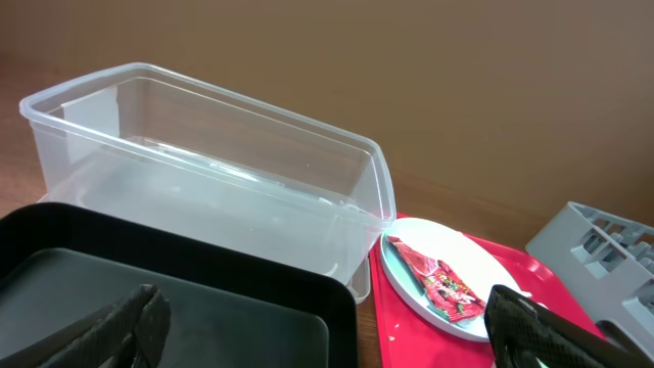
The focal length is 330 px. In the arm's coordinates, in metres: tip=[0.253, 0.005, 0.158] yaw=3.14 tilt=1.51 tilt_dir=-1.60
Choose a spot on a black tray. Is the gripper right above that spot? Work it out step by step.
Black tray: at (264, 315)
Where the gripper would land: below the picture
Gap right in the picture ≈ 0.002 m
Gap up in the picture ≈ 0.124 m
Picture right, in the arm's axes = (cos(yaw), sin(yaw)) = (cos(3.14), sin(3.14)) = (-1.000, 0.002)
Picture up, in the arm's axes = (-sin(yaw), cos(yaw)) = (-0.002, -1.000)
Move = gap right * picture right + gap up * picture up = 0.002 * (-1.000, 0.002) + 0.124 * (-0.002, -1.000) = (-0.002, -0.124) m
Goal = tip + move = (0.253, 0.005) + (-0.002, -0.124) = (0.251, -0.119) m
Length of the move = sqrt((-0.002)^2 + (-0.124)^2) = 0.124 m
Lined up (within 0.02 m)? 0.124 >= 0.02, so no
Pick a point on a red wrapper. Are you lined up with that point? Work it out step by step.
Red wrapper: at (460, 306)
Where the gripper would land: below the picture
Gap right in the picture ≈ 0.189 m
Gap up in the picture ≈ 0.161 m
Picture right, in the arm's axes = (cos(yaw), sin(yaw)) = (cos(3.14), sin(3.14)) = (-1.000, 0.002)
Picture up, in the arm's axes = (-sin(yaw), cos(yaw)) = (-0.002, -1.000)
Move = gap right * picture right + gap up * picture up = 0.189 * (-1.000, 0.002) + 0.161 * (-0.002, -1.000) = (-0.189, -0.161) m
Goal = tip + move = (0.253, 0.005) + (-0.189, -0.161) = (0.064, -0.156) m
Length of the move = sqrt((-0.189)^2 + (-0.161)^2) = 0.248 m
Lined up (within 0.02 m)? 0.248 >= 0.02, so no
